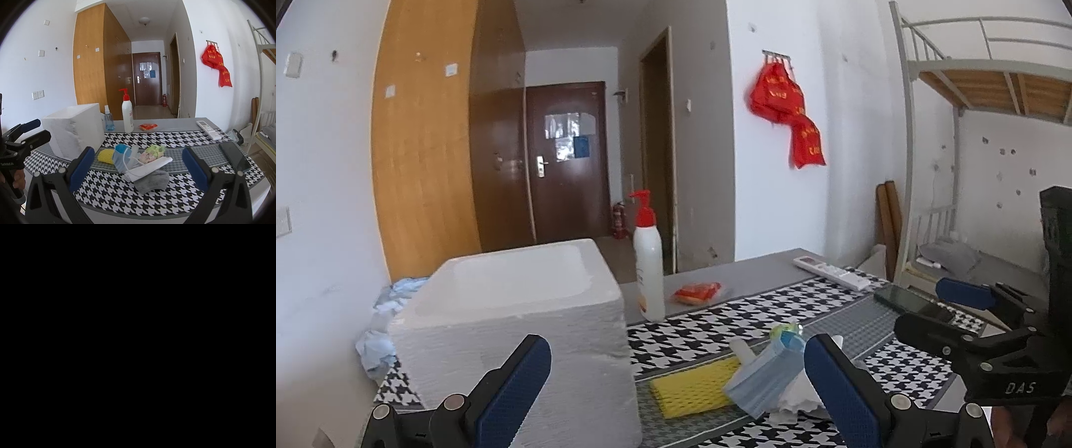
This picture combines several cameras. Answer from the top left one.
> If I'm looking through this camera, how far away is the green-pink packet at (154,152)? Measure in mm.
about 287 millimeters
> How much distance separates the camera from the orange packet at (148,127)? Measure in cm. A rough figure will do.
about 48 centimeters
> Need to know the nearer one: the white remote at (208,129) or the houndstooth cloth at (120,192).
the houndstooth cloth
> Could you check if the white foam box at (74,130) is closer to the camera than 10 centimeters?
nope
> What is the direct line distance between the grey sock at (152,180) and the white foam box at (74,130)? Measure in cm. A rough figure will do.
about 23 centimeters
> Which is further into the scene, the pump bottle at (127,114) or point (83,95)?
point (83,95)
